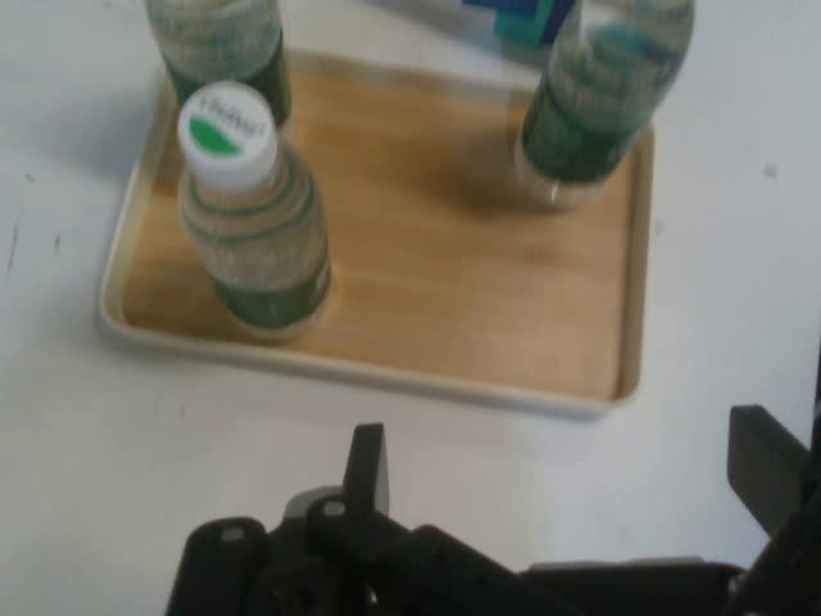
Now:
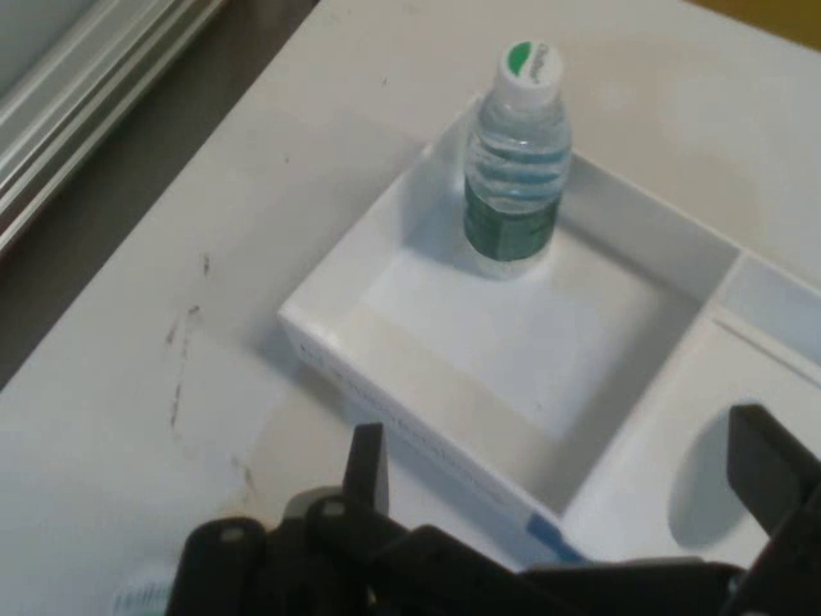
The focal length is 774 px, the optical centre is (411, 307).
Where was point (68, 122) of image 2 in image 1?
out of view
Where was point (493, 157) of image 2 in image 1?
out of view
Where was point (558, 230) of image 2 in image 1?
out of view
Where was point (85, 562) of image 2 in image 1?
[55, 127]
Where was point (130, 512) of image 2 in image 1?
[85, 79]
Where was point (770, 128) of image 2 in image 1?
out of view
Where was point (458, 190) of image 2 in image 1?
out of view
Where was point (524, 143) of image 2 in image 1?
out of view
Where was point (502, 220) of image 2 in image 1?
out of view
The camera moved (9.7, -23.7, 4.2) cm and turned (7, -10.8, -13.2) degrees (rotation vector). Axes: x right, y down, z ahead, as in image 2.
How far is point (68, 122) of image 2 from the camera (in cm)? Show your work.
Same point in image 1: out of view, so can't triangulate
Depth ≈ 63.4 cm
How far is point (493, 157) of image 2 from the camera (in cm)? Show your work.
Same point in image 1: out of view, so can't triangulate
Depth ≈ 42.7 cm
